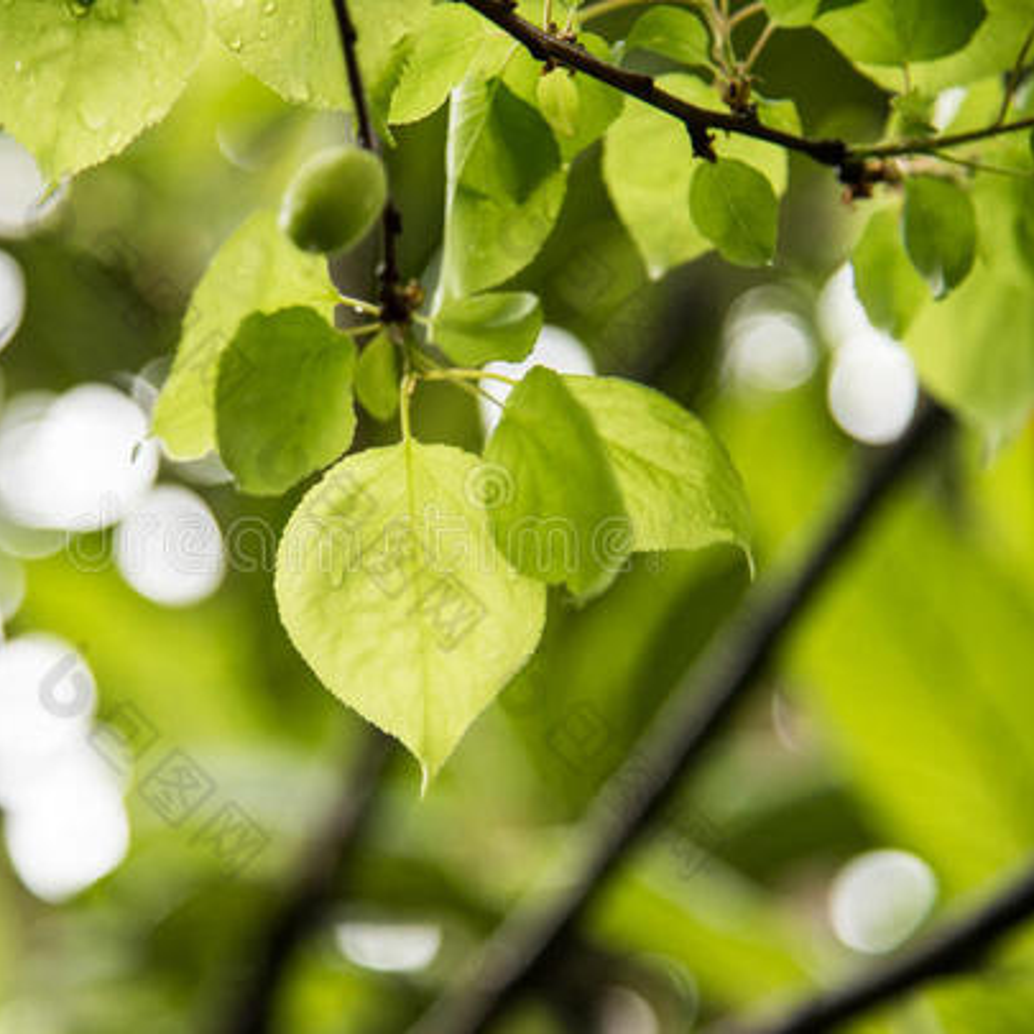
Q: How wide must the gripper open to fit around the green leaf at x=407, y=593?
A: 4.1 cm
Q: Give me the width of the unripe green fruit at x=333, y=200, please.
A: 1.5 cm
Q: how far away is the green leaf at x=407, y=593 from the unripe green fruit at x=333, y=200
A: 7.4 cm
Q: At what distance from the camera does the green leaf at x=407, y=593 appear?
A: 37.6 cm
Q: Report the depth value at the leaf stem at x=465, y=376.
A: 37.9 cm
